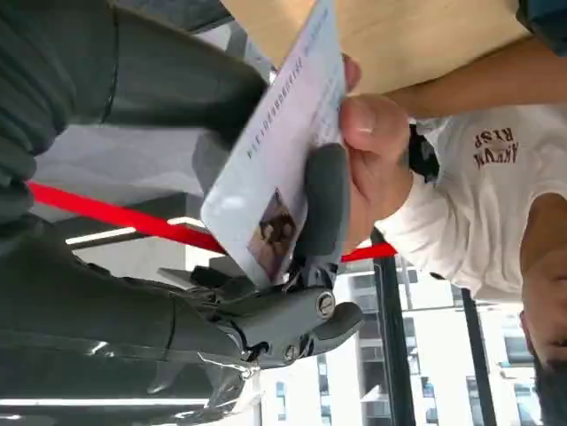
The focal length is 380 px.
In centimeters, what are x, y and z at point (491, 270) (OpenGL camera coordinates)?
(36.1, -9.9, -65.0)

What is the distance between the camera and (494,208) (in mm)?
637

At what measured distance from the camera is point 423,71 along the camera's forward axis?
1.885 feet

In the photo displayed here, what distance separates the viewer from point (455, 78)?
22.56 inches

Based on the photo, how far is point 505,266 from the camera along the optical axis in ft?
2.065

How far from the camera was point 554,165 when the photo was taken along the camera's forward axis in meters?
0.585

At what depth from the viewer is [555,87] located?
19.42 inches

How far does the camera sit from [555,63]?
0.475 metres

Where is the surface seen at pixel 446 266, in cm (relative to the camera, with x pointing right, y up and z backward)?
(29.2, -9.6, -67.2)

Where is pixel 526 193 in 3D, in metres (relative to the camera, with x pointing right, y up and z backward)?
(0.398, 0.033, -0.610)

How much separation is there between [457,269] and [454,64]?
0.347 metres

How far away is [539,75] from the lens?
0.493m

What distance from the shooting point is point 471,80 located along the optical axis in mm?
556
